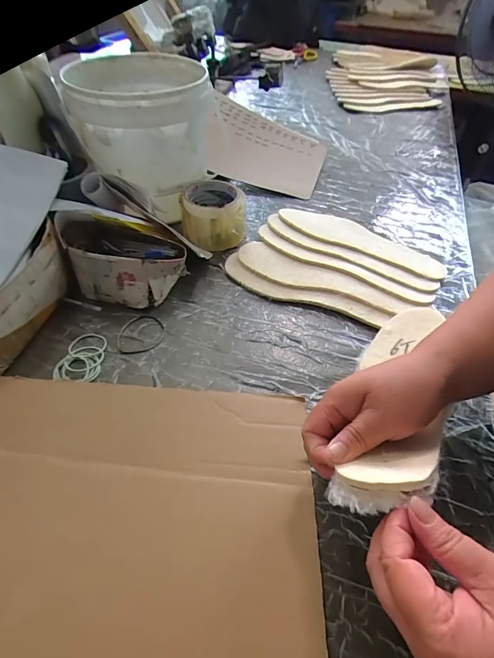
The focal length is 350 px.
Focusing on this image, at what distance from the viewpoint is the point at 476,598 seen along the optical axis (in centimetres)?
17.6

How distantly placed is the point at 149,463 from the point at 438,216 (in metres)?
0.630

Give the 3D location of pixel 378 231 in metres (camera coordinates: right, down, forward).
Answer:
(0.226, -0.168, 0.598)

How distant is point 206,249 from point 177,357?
8.16 inches

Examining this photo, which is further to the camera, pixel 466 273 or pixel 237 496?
pixel 466 273

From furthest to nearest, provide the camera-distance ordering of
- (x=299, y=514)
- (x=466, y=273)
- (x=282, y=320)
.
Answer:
(x=466, y=273) > (x=282, y=320) > (x=299, y=514)

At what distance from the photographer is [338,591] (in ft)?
0.893

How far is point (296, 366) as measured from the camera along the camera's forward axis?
0.413m

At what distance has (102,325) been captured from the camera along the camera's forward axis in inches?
17.53

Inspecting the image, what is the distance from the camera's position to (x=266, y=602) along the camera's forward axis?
0.867 ft

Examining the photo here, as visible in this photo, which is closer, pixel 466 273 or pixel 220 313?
pixel 220 313

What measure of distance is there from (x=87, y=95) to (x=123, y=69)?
0.141 meters

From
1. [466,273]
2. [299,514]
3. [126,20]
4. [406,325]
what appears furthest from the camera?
[126,20]

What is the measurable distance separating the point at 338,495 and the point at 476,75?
1532 millimetres

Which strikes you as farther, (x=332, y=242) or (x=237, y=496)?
(x=332, y=242)

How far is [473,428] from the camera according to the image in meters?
0.360

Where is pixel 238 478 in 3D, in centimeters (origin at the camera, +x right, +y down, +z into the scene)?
(-0.8, 13.7, 32.0)

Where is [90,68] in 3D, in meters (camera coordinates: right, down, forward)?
(-0.219, -0.366, 0.488)

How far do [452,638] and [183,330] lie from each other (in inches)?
14.29

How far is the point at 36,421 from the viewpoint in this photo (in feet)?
1.126

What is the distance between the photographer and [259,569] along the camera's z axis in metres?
0.277

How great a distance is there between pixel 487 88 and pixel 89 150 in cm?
138.7

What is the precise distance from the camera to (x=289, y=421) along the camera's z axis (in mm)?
362
